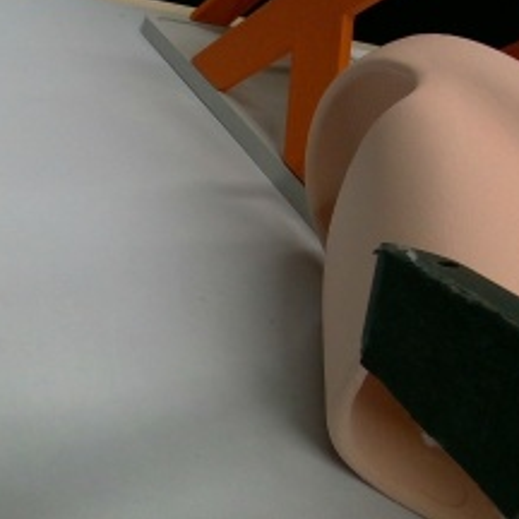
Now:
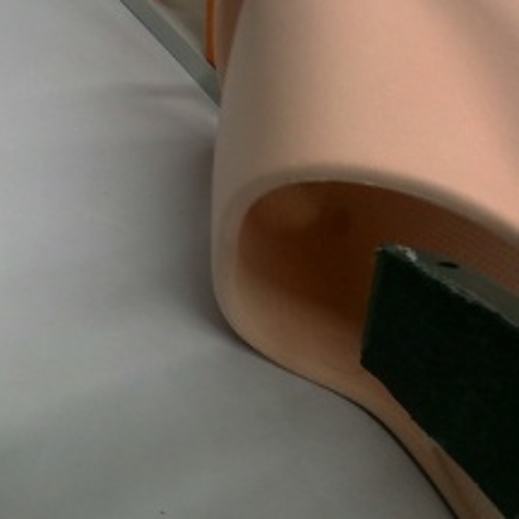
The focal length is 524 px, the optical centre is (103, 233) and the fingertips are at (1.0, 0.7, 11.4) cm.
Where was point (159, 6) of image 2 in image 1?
[234, 103]
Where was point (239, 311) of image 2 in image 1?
[349, 443]
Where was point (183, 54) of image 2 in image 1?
[258, 152]
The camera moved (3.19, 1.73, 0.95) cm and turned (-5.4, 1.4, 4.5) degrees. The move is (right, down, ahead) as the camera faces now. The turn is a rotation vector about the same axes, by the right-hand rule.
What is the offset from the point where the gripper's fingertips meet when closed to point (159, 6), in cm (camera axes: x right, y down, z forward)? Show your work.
In image 1: (234, 103)
Lens distortion: small
With the camera's turn undone = (234, 103) rotated by (5.4, -1.4, -4.5) degrees = (211, 40)
Disparity in x = 211 - 159 = 52 px
Pixels from centre = 211 - 103 = 108 px
Depth = (focal length * move right - pixels from centre * move ahead) / disparity = (524 * 3.19 - 108 * 0.95) / 52 = (1671.56 - 102.6) / 52 = 1568.96 / 52 = 30.2 cm
Right of the camera = (x - centre x) * depth / focal length = (159 - 103) * 30.2 / 524 = 3.2 cm
Down from the camera = (y - centre y) * depth / focal length = (6 - 233) * 30.2 / 524 = -13.1 cm
Offset = (right, down, depth) - fingertips = (3.2, -13.1, 30.2) - (1.0, 0.7, 11.4) = (2.2, -13.8, 18.8) cm
Is that point where the fingertips would close? no
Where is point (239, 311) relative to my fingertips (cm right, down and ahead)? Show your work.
In image 1: (349, 443)
Lens distortion: small
With the camera's turn undone = (349, 443) rotated by (5.4, -1.4, -4.5) degrees = (339, 367)
Disparity in x = 339 - 239 = 100 px
Pixels from centre = 339 - 103 = 236 px
Depth = (focal length * move right - pixels from centre * move ahead) / disparity = (524 * 3.19 - 236 * 0.95) / 100 = (1671.56 - 224.2) / 100 = 1447.36 / 100 = 14.5 cm
Right of the camera = (x - centre x) * depth / focal length = (239 - 103) * 14.5 / 524 = 3.8 cm
Down from the camera = (y - centre y) * depth / focal length = (311 - 233) * 14.5 / 524 = 2.2 cm
Offset = (right, down, depth) - fingertips = (3.8, 2.2, 14.5) - (1.0, 0.7, 11.4) = (2.8, 1.5, 3.1) cm
Is that point where the fingertips would close? no
